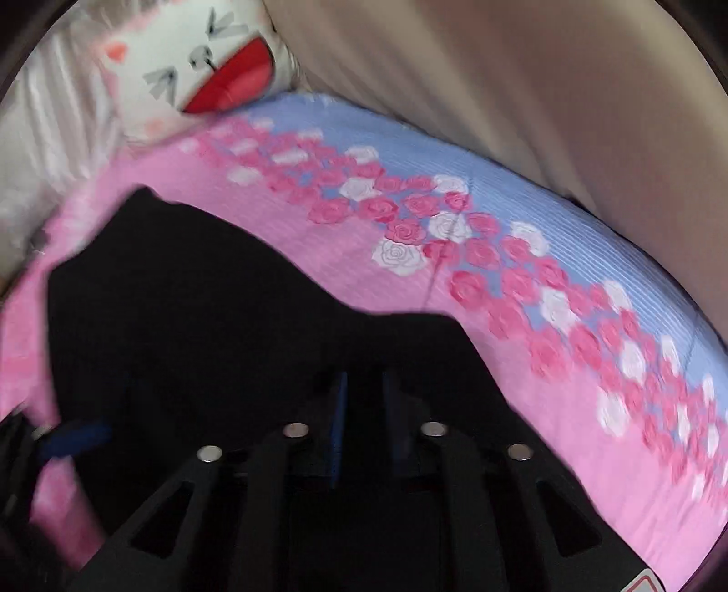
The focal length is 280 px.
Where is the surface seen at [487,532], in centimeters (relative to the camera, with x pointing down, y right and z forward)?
(4.7, 2.5, 4.0)

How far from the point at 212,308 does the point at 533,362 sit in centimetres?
19.8

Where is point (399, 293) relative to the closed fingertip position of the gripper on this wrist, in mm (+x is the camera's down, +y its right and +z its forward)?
(-45, 22, 55)

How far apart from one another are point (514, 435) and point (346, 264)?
151 mm

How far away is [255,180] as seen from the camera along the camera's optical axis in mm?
256

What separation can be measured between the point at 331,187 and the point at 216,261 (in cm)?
13.8

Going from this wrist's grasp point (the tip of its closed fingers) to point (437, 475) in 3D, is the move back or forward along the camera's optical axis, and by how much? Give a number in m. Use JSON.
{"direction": "back", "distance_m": 0.066}

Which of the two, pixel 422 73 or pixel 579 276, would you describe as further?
pixel 422 73

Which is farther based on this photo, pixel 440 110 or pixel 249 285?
pixel 440 110

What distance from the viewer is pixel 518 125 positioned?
21.3 centimetres

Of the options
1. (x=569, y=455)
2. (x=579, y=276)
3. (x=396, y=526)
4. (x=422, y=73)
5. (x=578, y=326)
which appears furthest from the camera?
(x=422, y=73)

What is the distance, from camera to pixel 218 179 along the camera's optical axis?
0.853 feet

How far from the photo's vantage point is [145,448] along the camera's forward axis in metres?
0.098

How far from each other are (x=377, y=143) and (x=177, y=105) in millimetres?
361

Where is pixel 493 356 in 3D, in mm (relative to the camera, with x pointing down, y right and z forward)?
(31, 80, 161)

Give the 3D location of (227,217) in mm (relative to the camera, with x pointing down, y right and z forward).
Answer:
(-79, -123, 224)

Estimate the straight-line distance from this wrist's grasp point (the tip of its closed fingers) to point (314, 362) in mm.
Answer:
27

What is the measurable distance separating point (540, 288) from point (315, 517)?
8.37 inches

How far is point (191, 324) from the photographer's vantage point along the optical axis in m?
0.134

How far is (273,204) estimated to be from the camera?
0.232 meters

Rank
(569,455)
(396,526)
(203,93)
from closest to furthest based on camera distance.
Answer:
(396,526)
(569,455)
(203,93)

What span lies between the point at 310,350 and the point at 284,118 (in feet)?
1.286

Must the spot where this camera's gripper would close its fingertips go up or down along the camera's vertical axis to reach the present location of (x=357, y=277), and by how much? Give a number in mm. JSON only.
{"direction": "up", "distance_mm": 56}

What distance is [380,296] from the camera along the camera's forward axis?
182 mm

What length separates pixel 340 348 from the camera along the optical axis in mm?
132

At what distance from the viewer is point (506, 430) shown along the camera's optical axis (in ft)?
0.371

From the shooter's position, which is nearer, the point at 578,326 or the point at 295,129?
the point at 578,326
